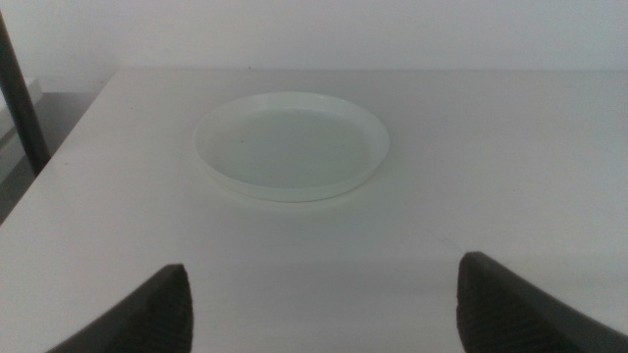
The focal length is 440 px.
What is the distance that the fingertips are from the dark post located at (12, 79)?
Approximately 36.3 cm.
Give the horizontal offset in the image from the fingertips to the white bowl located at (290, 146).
Around 2.6 cm to the left.
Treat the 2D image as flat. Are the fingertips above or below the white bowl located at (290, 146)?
In the 2D image, the fingertips are below the white bowl located at (290, 146).
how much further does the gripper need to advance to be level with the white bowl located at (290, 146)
Estimated 31.7 cm.
